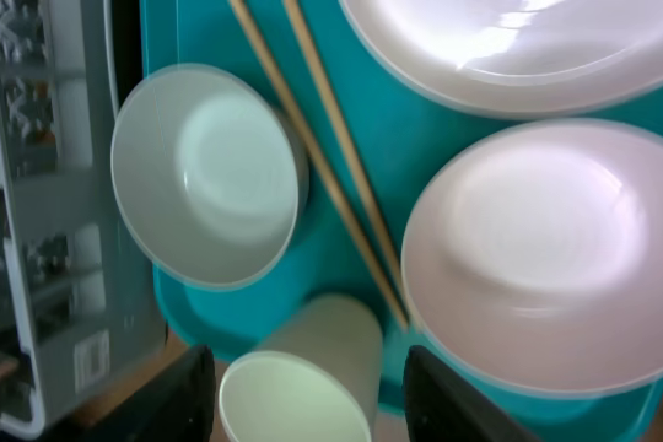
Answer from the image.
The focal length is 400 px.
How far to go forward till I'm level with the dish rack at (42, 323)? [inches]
4.2 inches.
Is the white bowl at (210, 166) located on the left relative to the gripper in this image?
Yes.
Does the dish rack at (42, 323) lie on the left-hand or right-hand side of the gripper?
Left.
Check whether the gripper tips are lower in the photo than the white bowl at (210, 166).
Yes.
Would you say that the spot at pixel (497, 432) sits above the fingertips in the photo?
No.
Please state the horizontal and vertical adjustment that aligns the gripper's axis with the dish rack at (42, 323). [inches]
5.9 inches left / 2.9 inches down.
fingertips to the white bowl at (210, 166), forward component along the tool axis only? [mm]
178 millimetres.
